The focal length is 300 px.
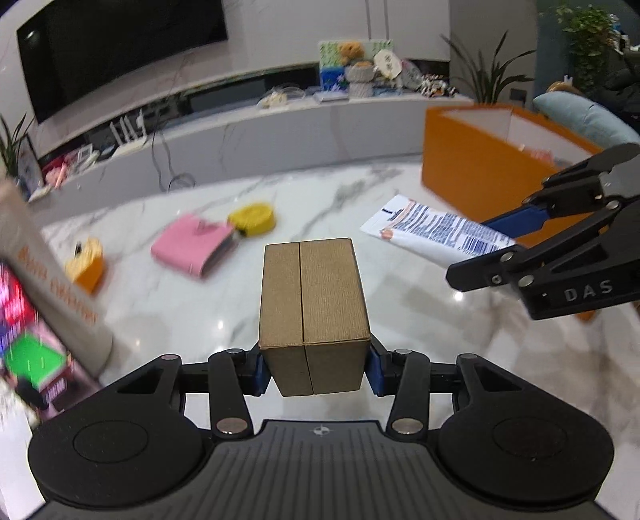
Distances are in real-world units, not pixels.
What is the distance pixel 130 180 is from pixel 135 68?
580mm

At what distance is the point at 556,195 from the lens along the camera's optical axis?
13.9 cm

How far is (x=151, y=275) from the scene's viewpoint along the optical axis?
1.076 feet

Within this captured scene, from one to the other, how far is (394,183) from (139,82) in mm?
1515

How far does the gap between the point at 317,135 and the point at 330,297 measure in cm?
133.7

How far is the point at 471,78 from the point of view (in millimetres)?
1391

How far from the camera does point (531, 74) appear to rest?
1.343m

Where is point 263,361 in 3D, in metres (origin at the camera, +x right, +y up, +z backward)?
(-0.023, -0.038, -0.114)

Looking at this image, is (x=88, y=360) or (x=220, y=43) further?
(x=220, y=43)

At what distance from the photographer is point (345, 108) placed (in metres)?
1.229

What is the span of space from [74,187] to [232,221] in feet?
4.906

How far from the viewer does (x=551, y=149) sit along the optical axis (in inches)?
13.51

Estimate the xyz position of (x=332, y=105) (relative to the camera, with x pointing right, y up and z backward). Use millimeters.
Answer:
(49, 736, -1213)

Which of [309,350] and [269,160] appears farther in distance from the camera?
[269,160]

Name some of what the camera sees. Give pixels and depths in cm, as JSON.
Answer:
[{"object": "brown cardboard box", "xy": [314, 304], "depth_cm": 11.9}, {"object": "marble table", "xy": [400, 304], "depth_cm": 26.5}]

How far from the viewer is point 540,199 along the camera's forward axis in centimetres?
15.0

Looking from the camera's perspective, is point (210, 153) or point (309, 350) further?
point (210, 153)

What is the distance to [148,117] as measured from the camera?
1.229 m
